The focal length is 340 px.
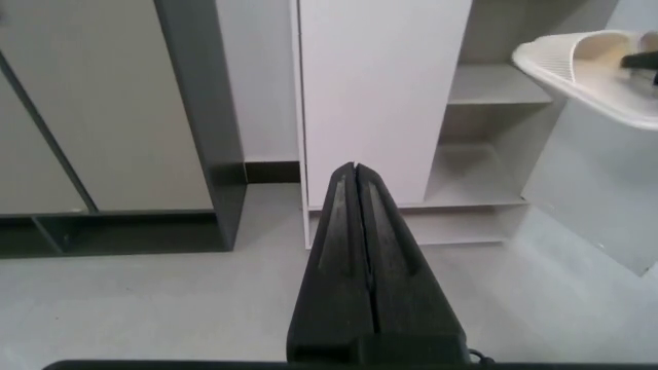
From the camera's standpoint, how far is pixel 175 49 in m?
0.46

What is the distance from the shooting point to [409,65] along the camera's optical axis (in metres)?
0.49

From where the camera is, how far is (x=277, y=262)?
727 mm

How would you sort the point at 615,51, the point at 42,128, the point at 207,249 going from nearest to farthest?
1. the point at 615,51
2. the point at 42,128
3. the point at 207,249

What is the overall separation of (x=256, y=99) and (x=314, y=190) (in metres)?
0.29

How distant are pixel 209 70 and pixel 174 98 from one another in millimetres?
131

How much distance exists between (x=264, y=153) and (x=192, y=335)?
0.46m

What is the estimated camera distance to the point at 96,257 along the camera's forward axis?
734 millimetres

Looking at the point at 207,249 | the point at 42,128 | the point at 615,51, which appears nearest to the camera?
the point at 615,51

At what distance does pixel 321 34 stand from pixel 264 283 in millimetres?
478

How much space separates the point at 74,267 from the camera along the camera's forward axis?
0.71m

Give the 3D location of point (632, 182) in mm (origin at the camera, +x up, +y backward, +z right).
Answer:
(12, -498, 454)

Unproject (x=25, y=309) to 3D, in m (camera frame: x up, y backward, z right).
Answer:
(-0.229, -0.638, -0.583)

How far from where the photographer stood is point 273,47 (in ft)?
2.33

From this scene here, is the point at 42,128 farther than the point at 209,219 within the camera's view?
No

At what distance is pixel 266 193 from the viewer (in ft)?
2.96

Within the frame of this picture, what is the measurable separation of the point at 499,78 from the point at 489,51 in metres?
0.12

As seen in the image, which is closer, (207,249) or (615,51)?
(615,51)

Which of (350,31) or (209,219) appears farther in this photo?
(209,219)

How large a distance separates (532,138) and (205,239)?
28.21 inches

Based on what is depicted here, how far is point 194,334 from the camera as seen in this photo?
60.4cm

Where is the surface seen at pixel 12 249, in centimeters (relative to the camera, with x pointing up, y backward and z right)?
(-12.9, -73.1, -69.6)

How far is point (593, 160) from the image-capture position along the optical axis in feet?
1.77
